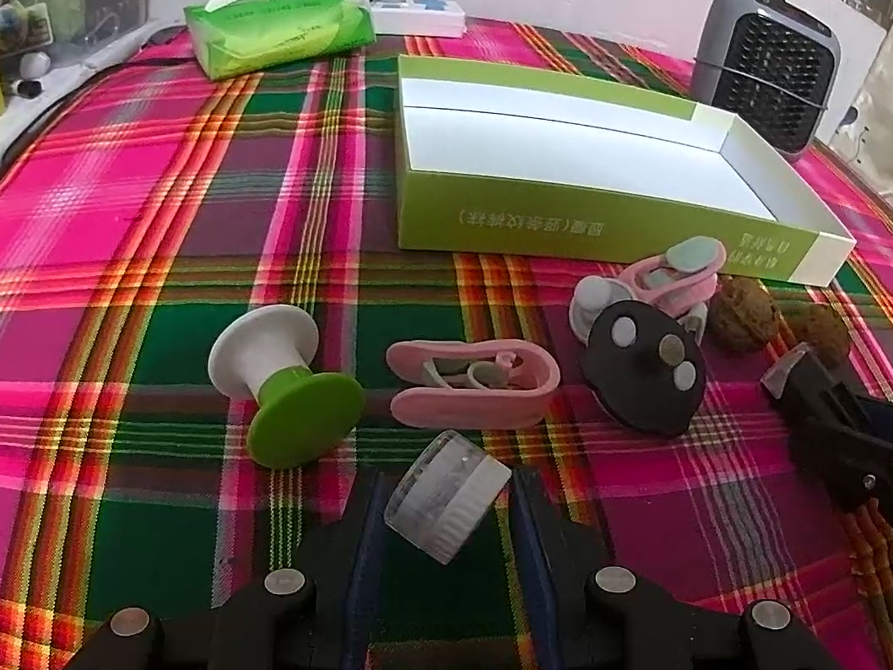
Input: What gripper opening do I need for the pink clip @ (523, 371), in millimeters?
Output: 25 millimeters
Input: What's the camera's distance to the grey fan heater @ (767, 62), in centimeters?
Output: 28.9 centimeters
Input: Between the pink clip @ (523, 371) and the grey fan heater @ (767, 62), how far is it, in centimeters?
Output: 33.6 centimeters
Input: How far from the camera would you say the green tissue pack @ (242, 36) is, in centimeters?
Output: 30.0 centimeters
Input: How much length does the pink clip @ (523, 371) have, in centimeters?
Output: 4.3 centimeters
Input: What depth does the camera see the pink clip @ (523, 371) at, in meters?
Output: 0.155 meters
